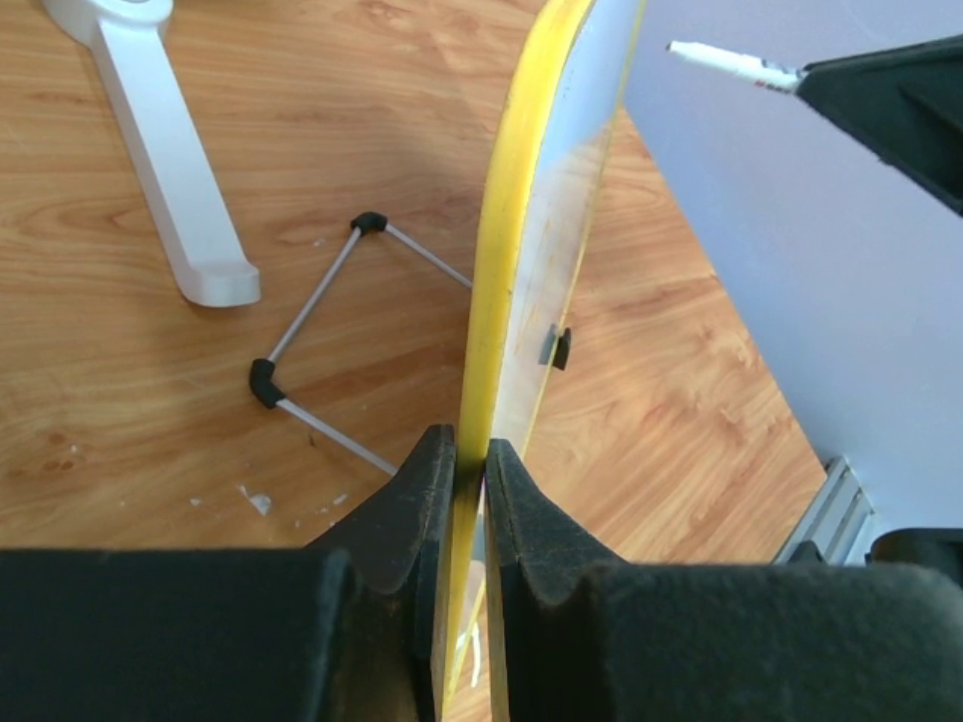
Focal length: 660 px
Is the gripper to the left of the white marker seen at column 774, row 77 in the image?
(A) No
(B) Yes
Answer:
B
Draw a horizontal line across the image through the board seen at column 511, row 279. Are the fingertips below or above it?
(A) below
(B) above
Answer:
A
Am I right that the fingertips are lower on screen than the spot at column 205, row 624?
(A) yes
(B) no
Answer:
B
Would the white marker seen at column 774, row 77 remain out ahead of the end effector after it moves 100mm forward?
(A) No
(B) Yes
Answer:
B
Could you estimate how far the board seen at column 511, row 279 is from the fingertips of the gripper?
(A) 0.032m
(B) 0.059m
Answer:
B
